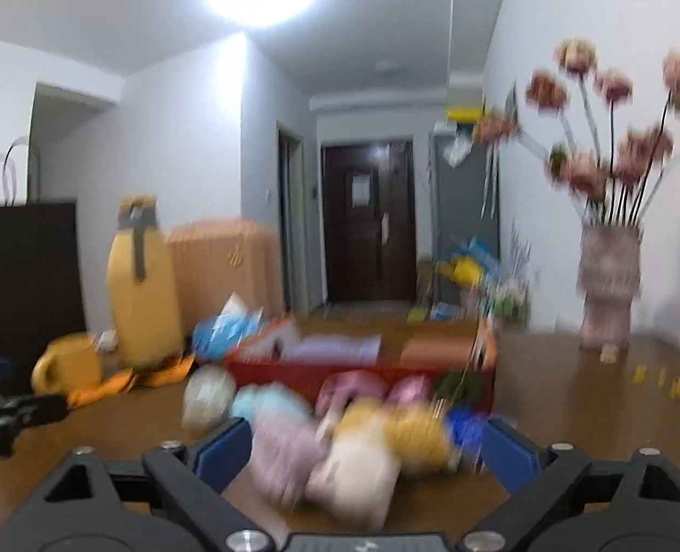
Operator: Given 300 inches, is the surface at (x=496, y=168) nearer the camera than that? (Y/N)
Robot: Y
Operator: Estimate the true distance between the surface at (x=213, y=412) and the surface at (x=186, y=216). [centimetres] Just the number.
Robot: 302.1
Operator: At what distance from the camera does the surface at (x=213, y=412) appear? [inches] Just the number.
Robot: 16.1
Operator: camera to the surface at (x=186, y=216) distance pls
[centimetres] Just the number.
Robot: 313.8
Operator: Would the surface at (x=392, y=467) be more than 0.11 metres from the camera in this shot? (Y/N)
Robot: Y
